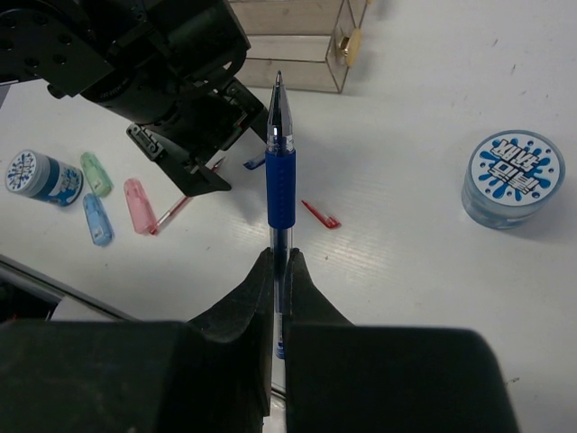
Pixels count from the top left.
Prompt: Can you see whether the point at x=260, y=40 or the point at x=24, y=124 is farther from the camera? Answer in a sentence.
Response: Of the two, the point at x=260, y=40 and the point at x=24, y=124, the farther is the point at x=24, y=124.

Prompt: Can you see whether the point at x=406, y=131 or the point at x=486, y=246 is farther from the camera? Answer in a sentence.
Response: Of the two, the point at x=406, y=131 and the point at x=486, y=246, the farther is the point at x=406, y=131.

Prompt: Can you see whether the point at x=524, y=118 or the point at x=340, y=397 is farther from the camera? Answer in a sentence.
Response: Of the two, the point at x=524, y=118 and the point at x=340, y=397, the farther is the point at x=524, y=118.

Prompt: Estimate the distance from the camera to the point at x=491, y=29. Answer in a sentence.
Response: The distance between the lens and the point at x=491, y=29 is 14.6 in.

Prompt: Judging from the image, how far is the point at x=406, y=131 from the point at x=340, y=397? Answer in a sentence.
Response: From the point at x=406, y=131 to the point at x=340, y=397 it is 14.9 in.

Prompt: Estimate the real-world distance between the point at x=24, y=124 and the point at x=486, y=246. Answer in a sentence.
Response: From the point at x=24, y=124 to the point at x=486, y=246 it is 29.4 in.

